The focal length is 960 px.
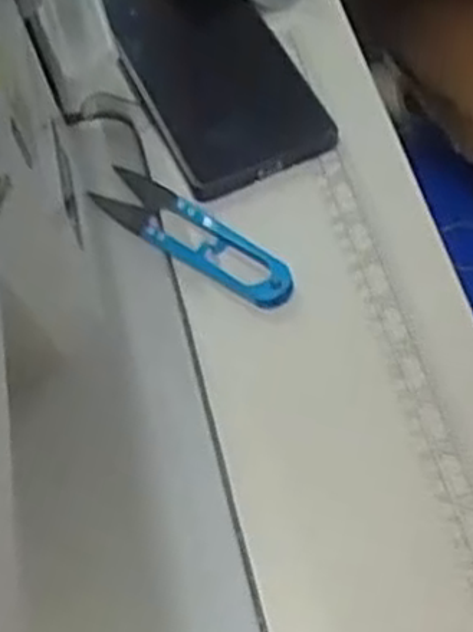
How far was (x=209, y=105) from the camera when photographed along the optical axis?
50.3 centimetres

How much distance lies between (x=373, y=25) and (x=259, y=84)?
236 mm

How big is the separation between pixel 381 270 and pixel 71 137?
177 millimetres

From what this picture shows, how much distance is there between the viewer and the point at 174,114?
19.85 inches

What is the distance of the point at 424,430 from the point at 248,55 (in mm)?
230

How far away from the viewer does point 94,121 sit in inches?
20.76

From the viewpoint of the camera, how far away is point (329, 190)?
0.47 m

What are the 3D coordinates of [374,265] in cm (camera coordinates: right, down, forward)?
(6.2, -2.2, 43.7)

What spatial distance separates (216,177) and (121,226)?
51 millimetres

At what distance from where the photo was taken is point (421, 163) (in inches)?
30.76

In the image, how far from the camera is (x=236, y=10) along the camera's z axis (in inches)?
21.08

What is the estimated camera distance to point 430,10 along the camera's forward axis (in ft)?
2.22

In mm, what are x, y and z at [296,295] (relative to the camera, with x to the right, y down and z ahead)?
(27, -8, 432)

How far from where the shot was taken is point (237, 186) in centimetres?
47.5

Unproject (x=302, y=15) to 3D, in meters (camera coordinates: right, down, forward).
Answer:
(0.036, -0.154, 0.531)

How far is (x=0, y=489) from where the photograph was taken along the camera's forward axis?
22.0cm
